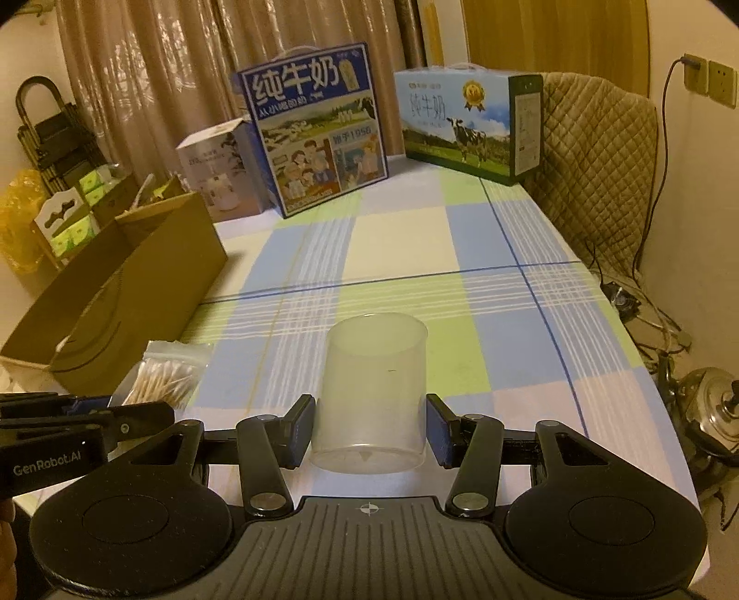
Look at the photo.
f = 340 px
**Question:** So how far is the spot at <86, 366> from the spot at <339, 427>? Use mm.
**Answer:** 295 mm

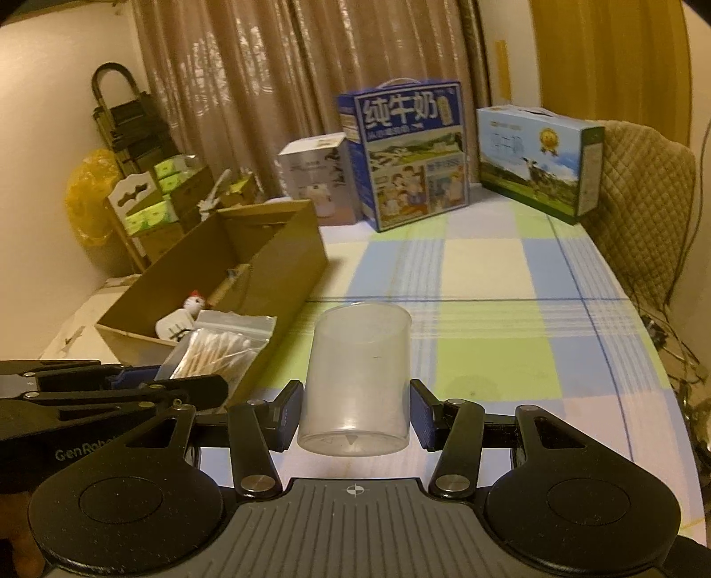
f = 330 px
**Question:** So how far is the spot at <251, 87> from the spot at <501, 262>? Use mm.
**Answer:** 1642 mm

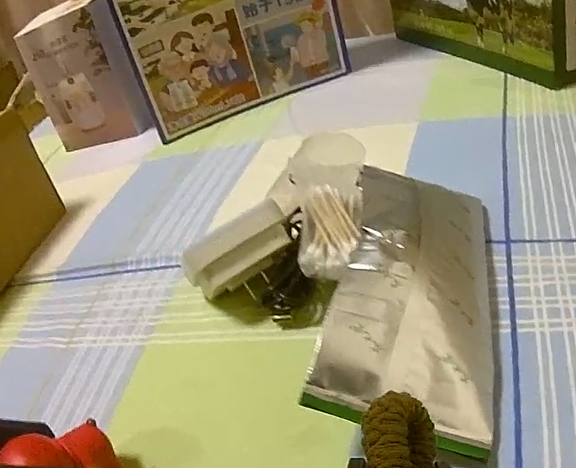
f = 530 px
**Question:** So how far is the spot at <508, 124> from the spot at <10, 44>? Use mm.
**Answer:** 2003 mm

